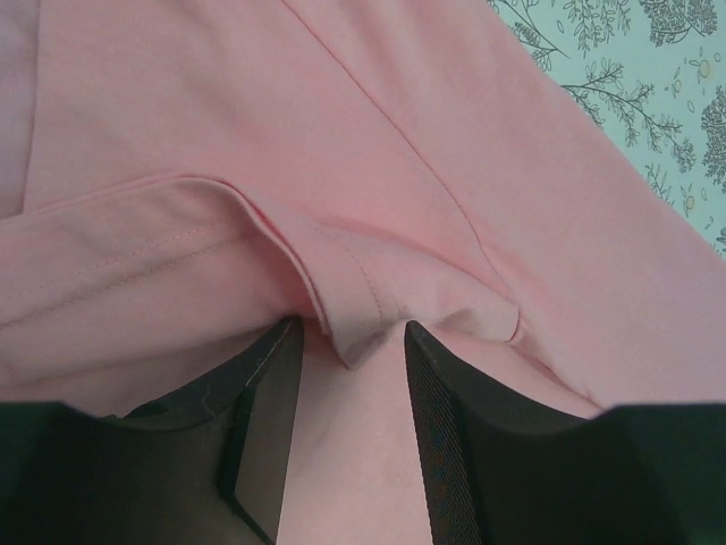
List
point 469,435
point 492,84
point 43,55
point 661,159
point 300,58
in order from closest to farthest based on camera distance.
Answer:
point 469,435, point 43,55, point 300,58, point 492,84, point 661,159

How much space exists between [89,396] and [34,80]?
0.087 metres

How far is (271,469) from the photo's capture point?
0.320 ft

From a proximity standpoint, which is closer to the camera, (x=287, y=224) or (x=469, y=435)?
(x=469, y=435)

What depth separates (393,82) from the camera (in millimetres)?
160

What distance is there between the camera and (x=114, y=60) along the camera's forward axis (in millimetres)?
120

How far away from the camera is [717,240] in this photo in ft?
0.875

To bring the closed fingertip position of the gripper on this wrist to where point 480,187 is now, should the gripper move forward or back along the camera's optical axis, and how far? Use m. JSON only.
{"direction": "forward", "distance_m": 0.033}

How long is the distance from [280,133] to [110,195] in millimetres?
55

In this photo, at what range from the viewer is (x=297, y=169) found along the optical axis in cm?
14.7

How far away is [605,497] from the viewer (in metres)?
0.035

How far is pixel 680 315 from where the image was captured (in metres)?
0.258

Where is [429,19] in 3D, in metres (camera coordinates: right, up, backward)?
(0.028, 0.095, -0.163)

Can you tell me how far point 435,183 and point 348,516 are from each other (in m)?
0.134

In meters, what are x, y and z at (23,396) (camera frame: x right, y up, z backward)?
(-0.091, -0.033, -0.121)

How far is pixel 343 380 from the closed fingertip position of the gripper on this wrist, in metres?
0.025

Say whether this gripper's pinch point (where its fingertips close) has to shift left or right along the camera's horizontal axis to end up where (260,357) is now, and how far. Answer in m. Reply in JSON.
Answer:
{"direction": "left", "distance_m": 0.021}

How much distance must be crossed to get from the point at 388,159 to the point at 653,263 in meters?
0.175

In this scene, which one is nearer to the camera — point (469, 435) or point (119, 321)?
point (469, 435)

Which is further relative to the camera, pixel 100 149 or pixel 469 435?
pixel 100 149

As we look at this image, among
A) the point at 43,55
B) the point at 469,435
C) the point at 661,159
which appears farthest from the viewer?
the point at 661,159

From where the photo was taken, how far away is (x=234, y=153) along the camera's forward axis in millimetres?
138

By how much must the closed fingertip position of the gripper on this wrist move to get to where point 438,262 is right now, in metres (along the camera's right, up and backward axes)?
(0.032, 0.023, -0.014)

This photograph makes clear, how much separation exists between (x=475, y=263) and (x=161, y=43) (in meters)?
0.133

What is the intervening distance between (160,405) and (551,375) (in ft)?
0.617

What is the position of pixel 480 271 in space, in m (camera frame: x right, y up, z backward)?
(0.051, 0.002, -0.181)

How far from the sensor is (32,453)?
1.24 inches
